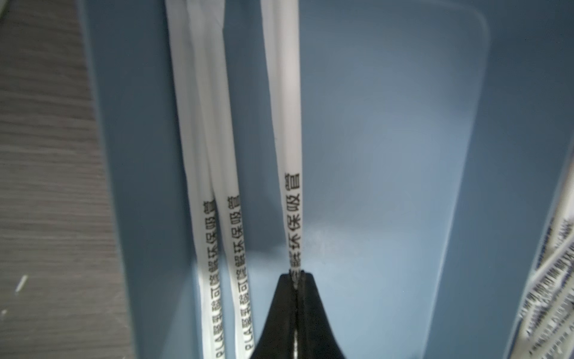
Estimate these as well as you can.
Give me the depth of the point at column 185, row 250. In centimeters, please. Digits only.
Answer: 9.7
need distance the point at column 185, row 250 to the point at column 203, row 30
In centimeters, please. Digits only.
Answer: 9.1
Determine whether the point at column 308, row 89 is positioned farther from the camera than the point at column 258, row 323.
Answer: No
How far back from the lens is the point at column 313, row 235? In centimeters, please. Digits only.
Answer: 11.2
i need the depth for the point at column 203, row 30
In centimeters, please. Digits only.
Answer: 7.9
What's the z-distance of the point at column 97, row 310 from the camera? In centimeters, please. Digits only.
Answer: 10.3
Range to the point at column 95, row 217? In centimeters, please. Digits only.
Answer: 9.4
